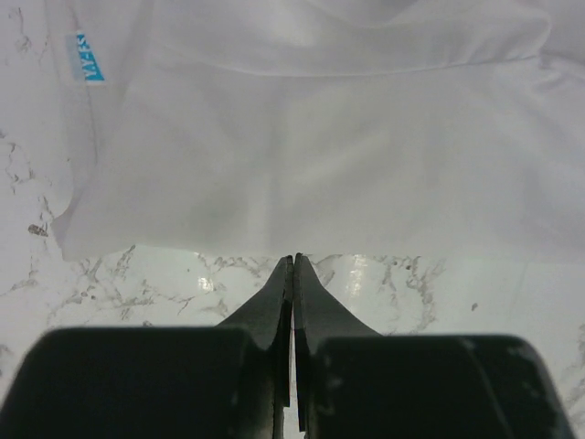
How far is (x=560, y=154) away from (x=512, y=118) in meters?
0.038

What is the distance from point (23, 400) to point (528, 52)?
0.234m

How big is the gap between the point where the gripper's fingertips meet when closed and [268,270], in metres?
0.070

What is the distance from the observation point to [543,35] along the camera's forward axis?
0.596 feet

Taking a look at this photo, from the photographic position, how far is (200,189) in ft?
0.650

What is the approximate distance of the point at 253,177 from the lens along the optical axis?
7.78 inches

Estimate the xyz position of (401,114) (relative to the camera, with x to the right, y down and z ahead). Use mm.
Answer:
(56, -57, 191)

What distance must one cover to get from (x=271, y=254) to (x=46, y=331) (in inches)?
5.94

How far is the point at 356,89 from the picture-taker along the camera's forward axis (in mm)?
185

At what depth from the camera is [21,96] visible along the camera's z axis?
177mm

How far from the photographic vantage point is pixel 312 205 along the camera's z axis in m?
0.205

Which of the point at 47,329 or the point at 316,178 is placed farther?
the point at 47,329

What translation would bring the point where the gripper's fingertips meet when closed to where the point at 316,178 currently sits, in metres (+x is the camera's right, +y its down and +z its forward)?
(0.012, -0.042, 0.051)

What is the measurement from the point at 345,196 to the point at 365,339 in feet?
0.570

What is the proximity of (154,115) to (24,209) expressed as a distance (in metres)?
0.092

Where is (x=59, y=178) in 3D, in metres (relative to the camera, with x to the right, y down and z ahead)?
(-0.128, -0.023, 0.192)

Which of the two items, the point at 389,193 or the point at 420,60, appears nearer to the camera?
the point at 420,60

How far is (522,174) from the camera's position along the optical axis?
20.5 centimetres

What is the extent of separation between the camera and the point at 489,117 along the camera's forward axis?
19.4cm

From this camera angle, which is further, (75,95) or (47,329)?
(47,329)

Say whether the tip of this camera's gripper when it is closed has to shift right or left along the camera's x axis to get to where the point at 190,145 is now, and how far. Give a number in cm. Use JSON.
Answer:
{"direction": "left", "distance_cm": 5.5}

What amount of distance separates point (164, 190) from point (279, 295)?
0.124m

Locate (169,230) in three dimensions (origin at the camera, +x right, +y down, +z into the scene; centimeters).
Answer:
(-7.3, 0.5, 20.5)

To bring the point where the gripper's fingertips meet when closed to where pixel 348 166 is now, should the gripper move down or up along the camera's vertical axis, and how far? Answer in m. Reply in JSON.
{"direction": "up", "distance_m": 0.049}

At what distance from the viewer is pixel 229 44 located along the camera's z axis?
17.5 centimetres
